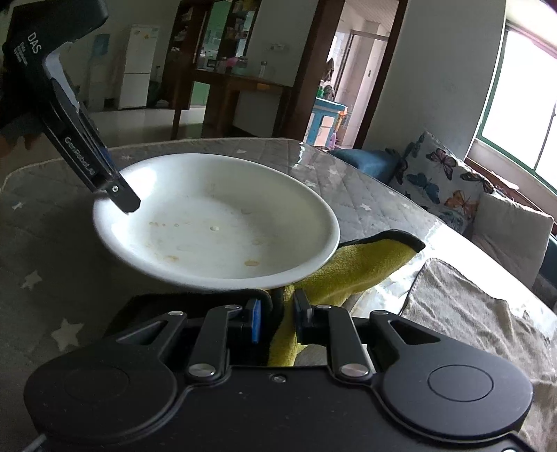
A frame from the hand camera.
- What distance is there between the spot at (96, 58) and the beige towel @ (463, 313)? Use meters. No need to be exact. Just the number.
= 4.6
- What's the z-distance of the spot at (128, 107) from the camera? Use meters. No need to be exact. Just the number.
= 3.2
